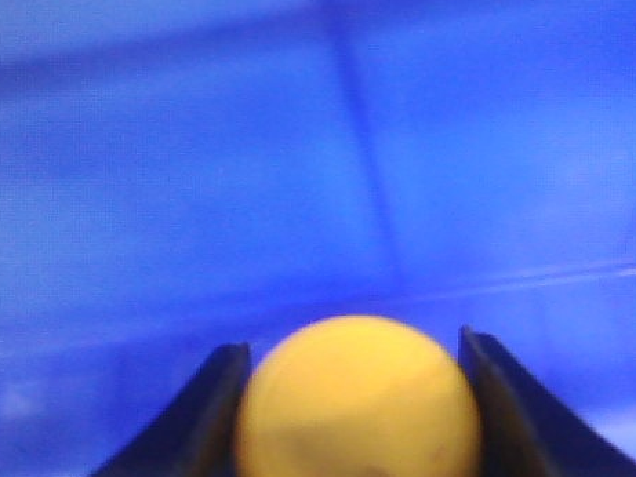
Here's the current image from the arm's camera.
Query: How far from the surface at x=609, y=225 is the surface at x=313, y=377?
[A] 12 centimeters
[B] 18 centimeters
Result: A
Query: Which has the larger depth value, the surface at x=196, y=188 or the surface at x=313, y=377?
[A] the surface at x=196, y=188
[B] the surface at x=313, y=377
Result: A
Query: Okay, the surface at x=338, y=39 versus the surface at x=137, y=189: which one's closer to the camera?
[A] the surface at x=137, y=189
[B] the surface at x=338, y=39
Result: B
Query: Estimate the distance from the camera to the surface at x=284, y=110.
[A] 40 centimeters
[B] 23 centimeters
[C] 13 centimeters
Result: C
